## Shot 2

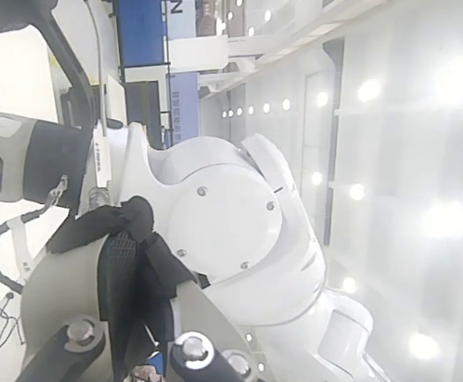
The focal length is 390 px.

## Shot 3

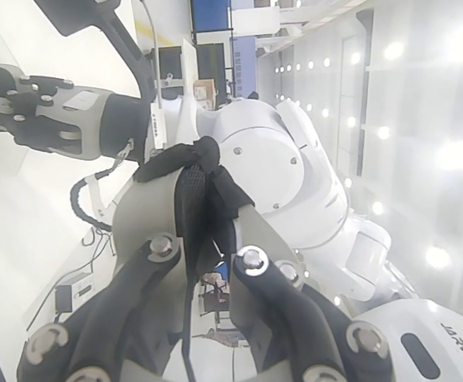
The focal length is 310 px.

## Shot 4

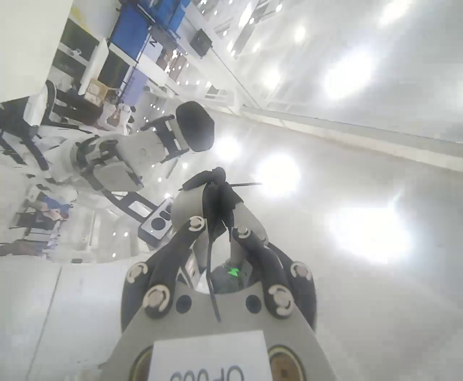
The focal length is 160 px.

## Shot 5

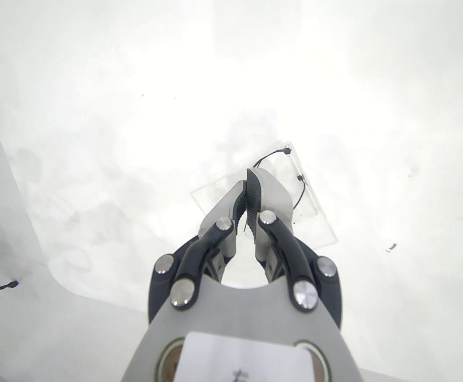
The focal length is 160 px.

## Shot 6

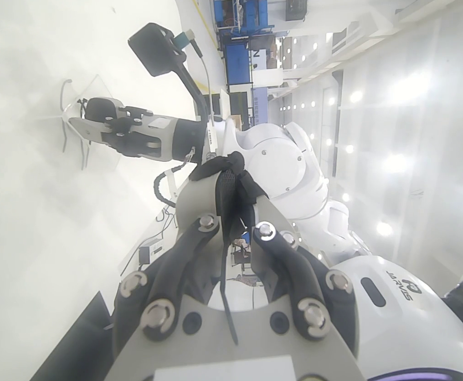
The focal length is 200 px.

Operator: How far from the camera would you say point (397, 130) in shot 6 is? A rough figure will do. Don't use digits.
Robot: four hundred seven centimetres
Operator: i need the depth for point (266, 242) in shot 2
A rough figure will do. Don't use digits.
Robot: twenty-seven centimetres
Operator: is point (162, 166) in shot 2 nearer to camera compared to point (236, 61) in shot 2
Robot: yes
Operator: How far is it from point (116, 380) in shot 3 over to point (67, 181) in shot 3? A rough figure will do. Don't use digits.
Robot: forty-three centimetres
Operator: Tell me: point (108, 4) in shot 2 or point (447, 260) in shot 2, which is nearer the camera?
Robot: point (447, 260) in shot 2
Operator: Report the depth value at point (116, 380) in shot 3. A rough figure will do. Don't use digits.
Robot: seven centimetres
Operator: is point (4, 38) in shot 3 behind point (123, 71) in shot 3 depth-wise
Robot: no
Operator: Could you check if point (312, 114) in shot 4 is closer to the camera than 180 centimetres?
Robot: no
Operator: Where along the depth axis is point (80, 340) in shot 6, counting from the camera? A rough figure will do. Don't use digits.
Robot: sixty-two centimetres
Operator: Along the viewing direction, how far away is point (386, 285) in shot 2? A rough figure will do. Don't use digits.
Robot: five hundred sixty-two centimetres
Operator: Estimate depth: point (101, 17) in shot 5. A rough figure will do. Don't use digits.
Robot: fourteen centimetres
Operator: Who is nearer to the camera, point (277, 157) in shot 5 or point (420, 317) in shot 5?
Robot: point (277, 157) in shot 5
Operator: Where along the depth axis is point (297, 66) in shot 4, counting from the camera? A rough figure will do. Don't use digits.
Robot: four hundred two centimetres
